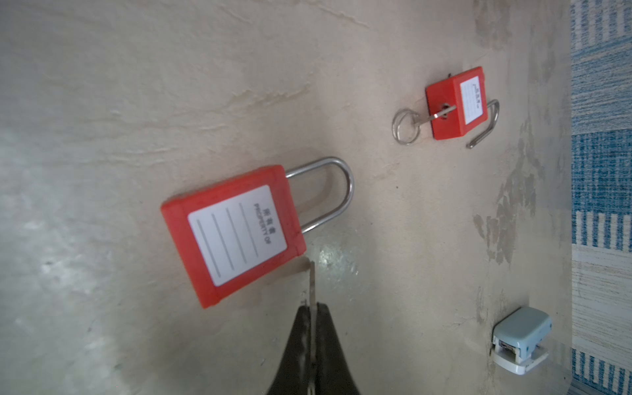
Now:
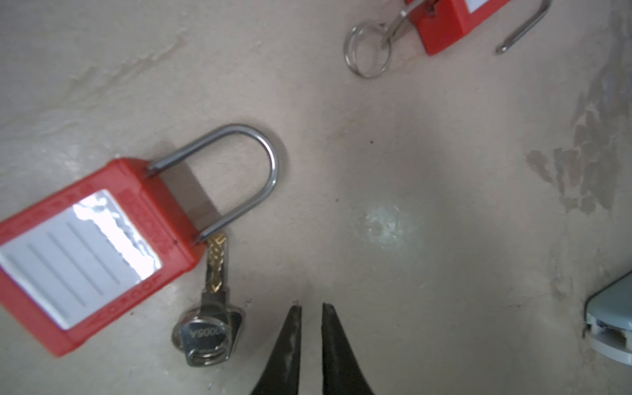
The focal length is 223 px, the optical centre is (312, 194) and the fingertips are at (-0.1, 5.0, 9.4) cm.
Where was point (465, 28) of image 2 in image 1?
[462, 132]
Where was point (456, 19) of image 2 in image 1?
[458, 125]
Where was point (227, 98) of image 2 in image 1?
[323, 136]
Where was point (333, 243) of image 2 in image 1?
[364, 255]
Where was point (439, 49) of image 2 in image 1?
[442, 138]
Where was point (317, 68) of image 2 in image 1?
[376, 130]
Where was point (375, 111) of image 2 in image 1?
[401, 167]
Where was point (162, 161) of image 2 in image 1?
[290, 172]
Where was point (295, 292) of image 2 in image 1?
[335, 289]
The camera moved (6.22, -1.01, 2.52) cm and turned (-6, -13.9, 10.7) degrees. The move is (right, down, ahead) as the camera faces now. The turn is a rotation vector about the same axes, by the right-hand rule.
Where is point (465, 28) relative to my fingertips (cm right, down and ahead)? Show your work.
Same point in image 1: (462, 132)
Lens distortion: small
Corrected for the turn = (462, 132) rotated by (6, 13.9, -10.7) degrees = (546, 47)
Disparity in x = 546 − 465 = 81 px
Pixels from centre = 546 − 312 = 234 px
Depth = (focal length × move right − pixels from centre × move ahead) ÷ disparity = (223 × 6.22 − 234 × 2.52) ÷ 81 = (1387.06 − 589.68) ÷ 81 = 797.38 ÷ 81 = 9.8 cm
Right of the camera ≈ 6.7 cm
Down from the camera ≈ -6.9 cm
From the fingertips = (right, down, depth) − fingertips = (6.7, -6.9, 9.8) − (-0.1, 5.0, 9.4) = (6.8, -11.9, 0.4) cm
If I closed now, would that point be between the fingertips? no
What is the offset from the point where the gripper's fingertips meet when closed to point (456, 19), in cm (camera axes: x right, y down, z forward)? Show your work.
Same point in image 1: (458, 125)
Lens distortion: small
Corrected for the turn = (458, 125) rotated by (6, 13.9, -10.7) degrees = (539, 39)
Disparity in x = 539 − 456 = 83 px
Pixels from centre = 539 − 312 = 227 px
Depth = (focal length × move right − pixels from centre × move ahead) ÷ disparity = (223 × 6.22 − 227 × 2.52) ÷ 83 = (1387.06 − 572.04) ÷ 83 = 815.02 ÷ 83 = 9.8 cm
Right of the camera ≈ 6.4 cm
Down from the camera ≈ -7.3 cm
From the fingertips = (right, down, depth) − fingertips = (6.4, -7.3, 9.8) − (-0.1, 5.0, 9.4) = (6.5, -12.3, 0.4) cm
If I closed now, would that point be between the fingertips? no
